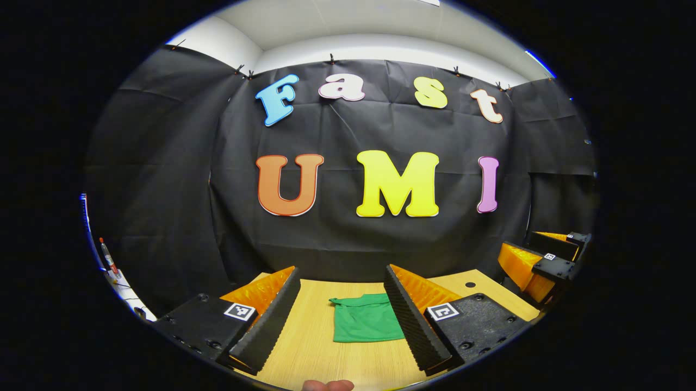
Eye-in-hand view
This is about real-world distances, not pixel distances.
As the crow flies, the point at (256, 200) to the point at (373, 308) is 25.9 inches.
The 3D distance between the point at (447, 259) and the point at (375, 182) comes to 20.2 inches.
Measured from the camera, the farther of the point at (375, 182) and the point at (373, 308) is the point at (375, 182).
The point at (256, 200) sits 26.6 inches from the camera.
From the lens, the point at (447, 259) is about 25.4 inches away.
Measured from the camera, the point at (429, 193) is 25.0 inches away.
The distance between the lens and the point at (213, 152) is 24.1 inches.
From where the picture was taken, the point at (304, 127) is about 26.0 inches away.
